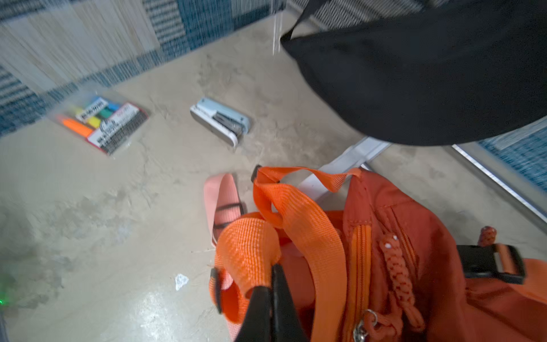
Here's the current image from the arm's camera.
Question: Looking at this photo, what's the depth of pixel (182,270)?
A) 1.104 metres
B) 0.535 metres
C) 0.259 metres
Answer: C

Question: I'd like to know which is nearer the camera: pixel (255,319) or pixel (112,153).
A) pixel (112,153)
B) pixel (255,319)
Answer: B

Question: Pixel (226,103): more than 0.2 metres from the lens or not?
A) No
B) Yes
Answer: B

Question: Report the depth value at pixel (179,203).
A) 0.183 metres
B) 0.298 metres
Answer: B

